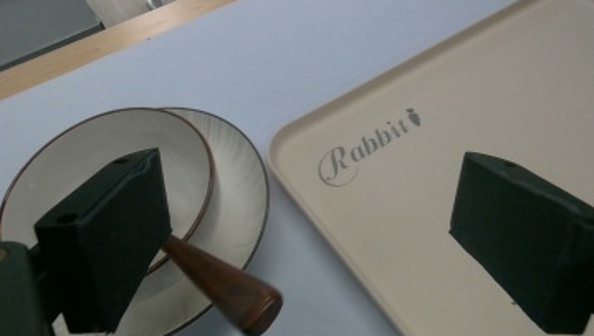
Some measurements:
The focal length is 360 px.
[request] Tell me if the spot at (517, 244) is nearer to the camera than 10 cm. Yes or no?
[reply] yes
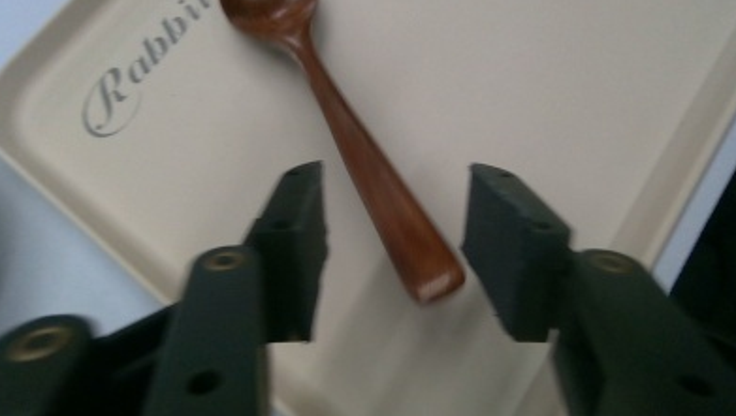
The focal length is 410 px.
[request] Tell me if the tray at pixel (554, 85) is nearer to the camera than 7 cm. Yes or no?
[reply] no
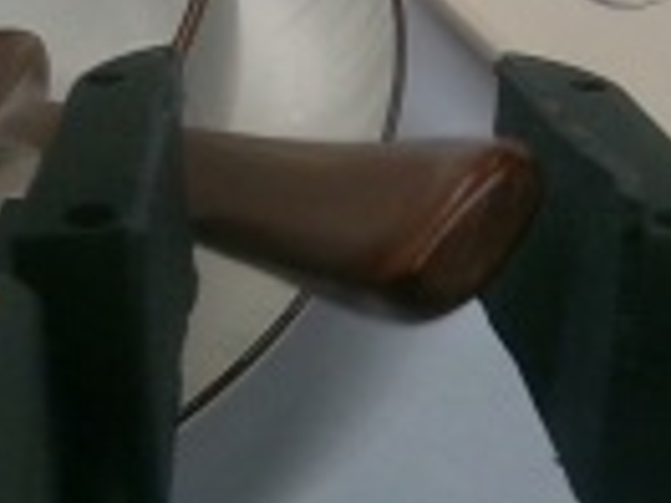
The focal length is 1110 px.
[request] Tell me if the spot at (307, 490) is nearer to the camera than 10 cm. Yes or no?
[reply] no
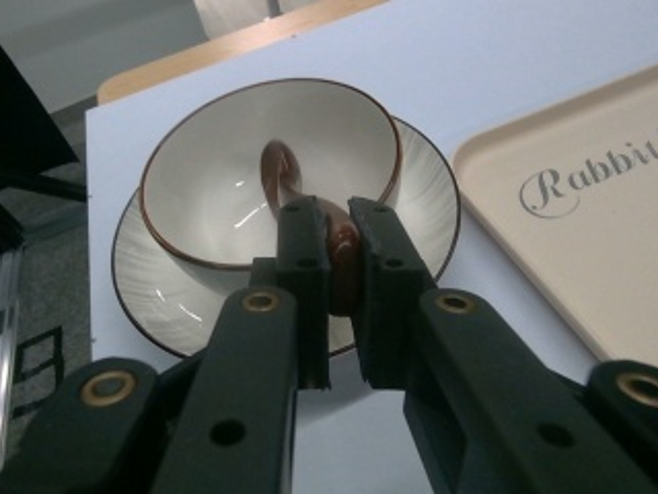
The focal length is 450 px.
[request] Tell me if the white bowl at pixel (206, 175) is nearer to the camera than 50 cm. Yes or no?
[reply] yes
